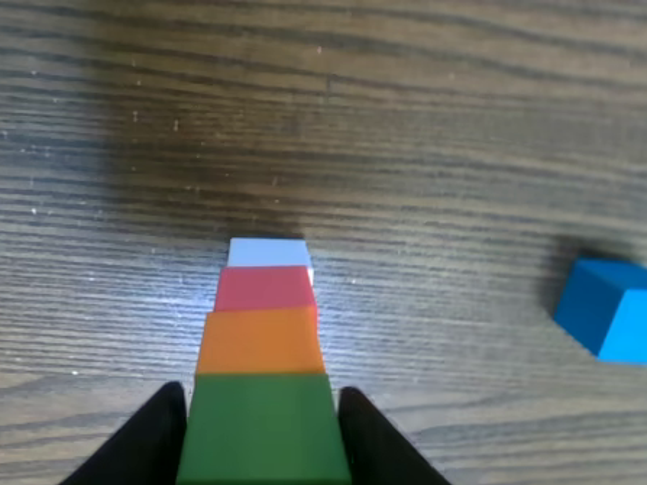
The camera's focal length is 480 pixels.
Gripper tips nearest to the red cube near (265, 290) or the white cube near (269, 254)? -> the red cube
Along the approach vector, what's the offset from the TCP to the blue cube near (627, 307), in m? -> 0.052 m
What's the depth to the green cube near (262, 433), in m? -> 0.077 m
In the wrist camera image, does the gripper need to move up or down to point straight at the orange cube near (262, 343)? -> up
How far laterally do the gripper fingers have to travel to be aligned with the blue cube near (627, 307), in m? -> right 0.114 m
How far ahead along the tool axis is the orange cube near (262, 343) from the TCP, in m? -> 0.007 m
